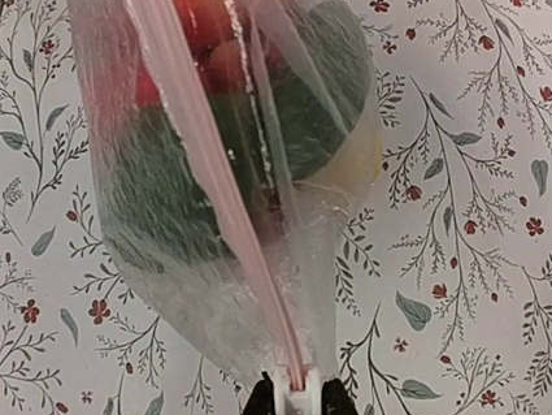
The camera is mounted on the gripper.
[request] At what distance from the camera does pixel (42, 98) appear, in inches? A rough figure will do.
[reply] around 14 inches
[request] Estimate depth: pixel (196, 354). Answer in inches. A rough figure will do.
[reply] around 12 inches
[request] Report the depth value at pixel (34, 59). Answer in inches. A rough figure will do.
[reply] around 14 inches
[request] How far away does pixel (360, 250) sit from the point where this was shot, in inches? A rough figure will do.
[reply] around 13 inches
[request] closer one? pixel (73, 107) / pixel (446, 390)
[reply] pixel (446, 390)
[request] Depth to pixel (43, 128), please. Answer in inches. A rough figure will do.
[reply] around 13 inches
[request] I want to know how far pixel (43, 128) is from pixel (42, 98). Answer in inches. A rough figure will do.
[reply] around 1 inch
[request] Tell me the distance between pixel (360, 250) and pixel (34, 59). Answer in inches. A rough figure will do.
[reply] around 13 inches
